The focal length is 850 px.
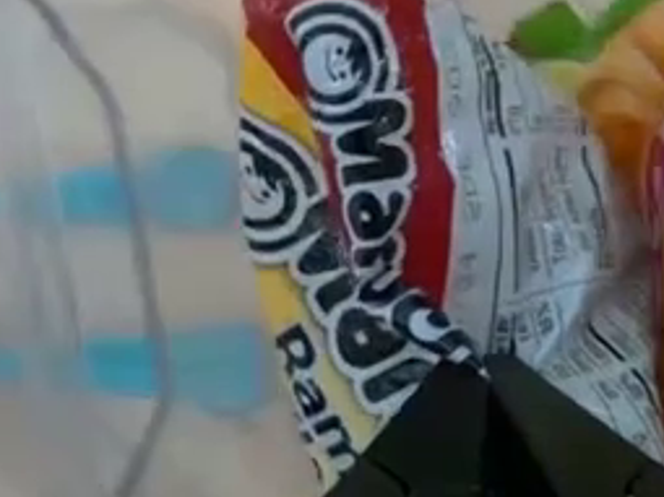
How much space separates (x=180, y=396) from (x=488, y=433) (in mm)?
151

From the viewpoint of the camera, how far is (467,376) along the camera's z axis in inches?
3.79

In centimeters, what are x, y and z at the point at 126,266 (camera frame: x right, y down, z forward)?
(-5.4, 0.5, 22.8)

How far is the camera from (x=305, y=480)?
0.211m

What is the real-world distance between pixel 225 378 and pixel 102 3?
0.105 m

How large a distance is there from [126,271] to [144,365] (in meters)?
0.025

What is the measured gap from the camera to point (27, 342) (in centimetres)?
23.9

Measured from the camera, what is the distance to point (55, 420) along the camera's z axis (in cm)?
23.6

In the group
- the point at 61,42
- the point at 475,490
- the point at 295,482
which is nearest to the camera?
the point at 475,490

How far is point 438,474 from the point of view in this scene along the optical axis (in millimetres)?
71

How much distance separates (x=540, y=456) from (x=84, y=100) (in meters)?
0.188

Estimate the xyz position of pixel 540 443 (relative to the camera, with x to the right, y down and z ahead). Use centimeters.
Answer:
(2.0, 1.8, 7.8)

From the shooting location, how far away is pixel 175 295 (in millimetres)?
223

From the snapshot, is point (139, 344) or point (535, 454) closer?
point (535, 454)

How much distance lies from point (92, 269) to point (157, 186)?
0.029m

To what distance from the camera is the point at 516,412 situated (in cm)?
8.5

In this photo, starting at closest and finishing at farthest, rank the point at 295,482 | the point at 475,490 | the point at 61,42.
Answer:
the point at 475,490
the point at 295,482
the point at 61,42

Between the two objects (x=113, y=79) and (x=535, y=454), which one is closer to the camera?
(x=535, y=454)

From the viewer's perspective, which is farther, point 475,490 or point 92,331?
point 92,331

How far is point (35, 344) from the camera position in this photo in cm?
23.8

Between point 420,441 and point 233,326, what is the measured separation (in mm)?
143

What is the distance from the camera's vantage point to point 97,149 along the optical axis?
0.231 metres

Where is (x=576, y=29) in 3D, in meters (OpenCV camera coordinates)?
(0.055, -0.049, 0.185)
